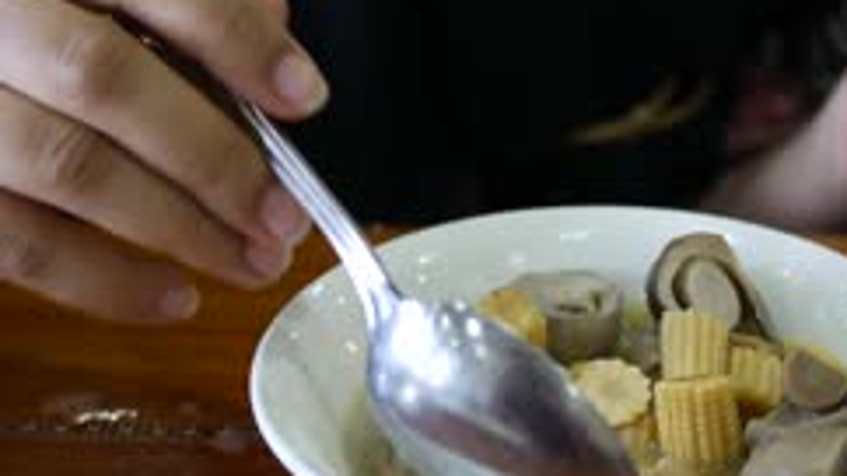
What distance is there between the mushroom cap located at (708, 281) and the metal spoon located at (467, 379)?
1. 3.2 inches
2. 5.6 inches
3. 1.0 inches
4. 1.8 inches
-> 1
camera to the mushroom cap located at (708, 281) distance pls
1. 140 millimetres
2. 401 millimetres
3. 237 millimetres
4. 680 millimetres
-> 4
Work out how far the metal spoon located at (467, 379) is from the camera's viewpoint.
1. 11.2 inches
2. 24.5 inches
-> 2
